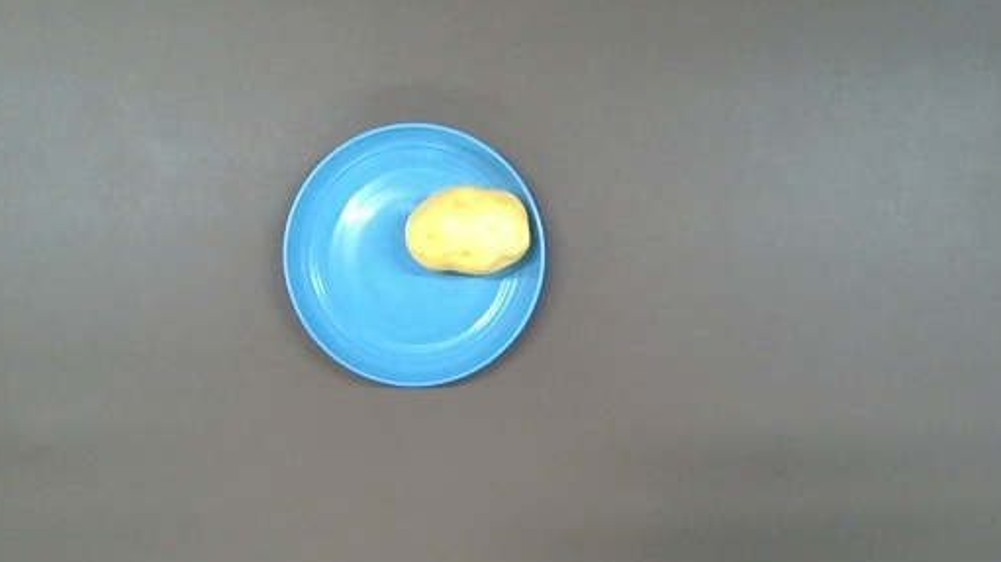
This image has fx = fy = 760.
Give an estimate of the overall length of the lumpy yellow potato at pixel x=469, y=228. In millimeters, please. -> 90 mm
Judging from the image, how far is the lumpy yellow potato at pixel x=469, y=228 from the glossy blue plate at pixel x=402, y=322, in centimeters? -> 9.7 cm
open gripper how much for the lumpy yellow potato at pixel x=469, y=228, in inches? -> 2.5 in
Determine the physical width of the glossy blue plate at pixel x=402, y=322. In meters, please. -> 0.198 m
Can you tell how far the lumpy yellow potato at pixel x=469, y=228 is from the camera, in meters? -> 0.542 m
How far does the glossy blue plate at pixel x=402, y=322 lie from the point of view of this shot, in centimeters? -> 59.3 cm
